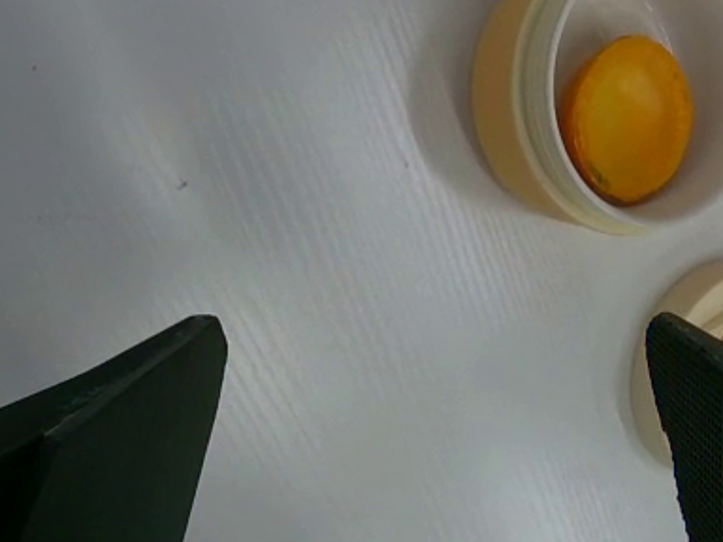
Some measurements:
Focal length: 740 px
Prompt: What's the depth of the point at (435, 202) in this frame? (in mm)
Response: 299

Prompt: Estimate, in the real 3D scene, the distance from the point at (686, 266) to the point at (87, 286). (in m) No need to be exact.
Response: 0.27

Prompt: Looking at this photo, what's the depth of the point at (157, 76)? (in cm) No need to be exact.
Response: 25

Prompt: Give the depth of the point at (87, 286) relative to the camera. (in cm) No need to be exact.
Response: 26

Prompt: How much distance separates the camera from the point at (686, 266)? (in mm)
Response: 355

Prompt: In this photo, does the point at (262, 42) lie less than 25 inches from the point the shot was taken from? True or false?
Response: True.

